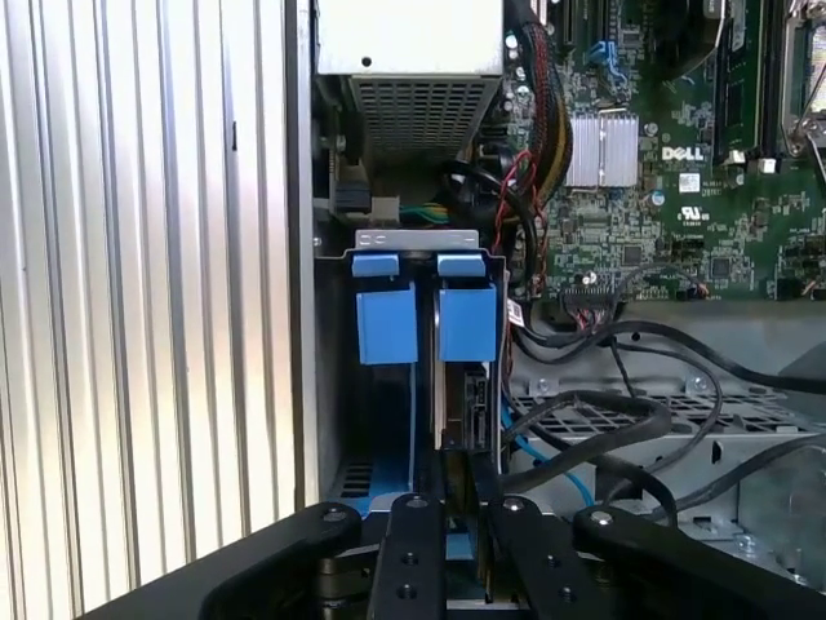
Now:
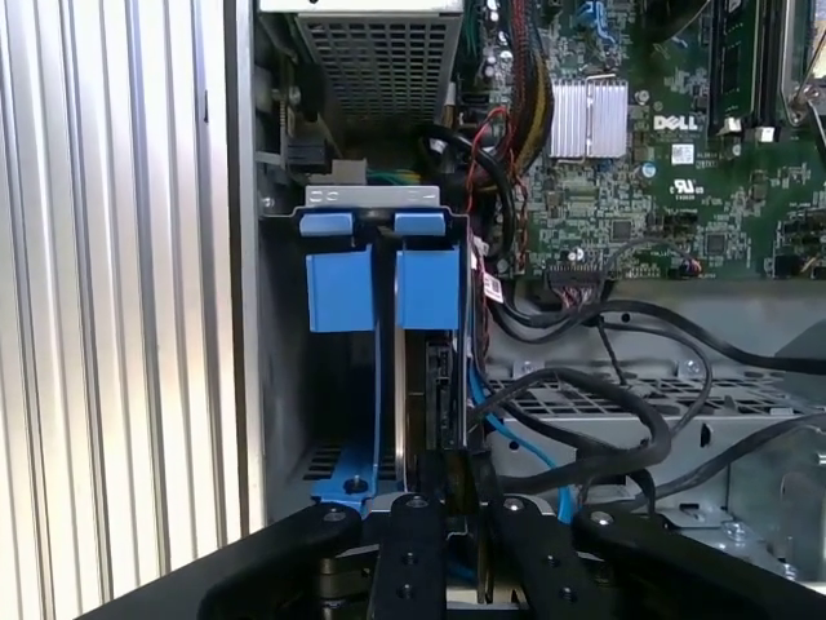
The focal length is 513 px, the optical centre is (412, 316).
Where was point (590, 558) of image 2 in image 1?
on the gripper
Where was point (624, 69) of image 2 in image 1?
[633, 103]
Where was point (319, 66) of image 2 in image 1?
[360, 113]
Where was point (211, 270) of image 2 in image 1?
[239, 293]
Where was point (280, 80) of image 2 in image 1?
[328, 129]
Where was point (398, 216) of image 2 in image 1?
[441, 258]
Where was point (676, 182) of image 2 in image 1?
[684, 209]
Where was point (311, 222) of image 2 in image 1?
[362, 265]
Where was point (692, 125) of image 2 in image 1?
[698, 156]
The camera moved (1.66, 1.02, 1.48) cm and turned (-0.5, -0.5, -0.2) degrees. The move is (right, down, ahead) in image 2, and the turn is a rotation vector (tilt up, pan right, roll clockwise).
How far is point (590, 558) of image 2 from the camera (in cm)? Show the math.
Same point in image 1: it moves with the camera, so can't triangulate
Estimated depth ≈ 9.7 cm
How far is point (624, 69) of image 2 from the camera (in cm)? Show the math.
Same point in image 1: (633, 103)
Lens distortion: small
Without the rotation = (633, 103) rotated by (0.5, 0.5, 0.2) degrees = (640, 98)
Parallax in y = 98 - 69 = 29 px
Pixels from centre = 98 - 316 = -218 px
Depth = (focal length * move down - pixels from centre * move ahead) / parallax = (513 * 1.02 - (-218) * 1.48) / 29 = (523.26 - (-322.64)) / 29 = 845.9 / 29 = 29.2 cm
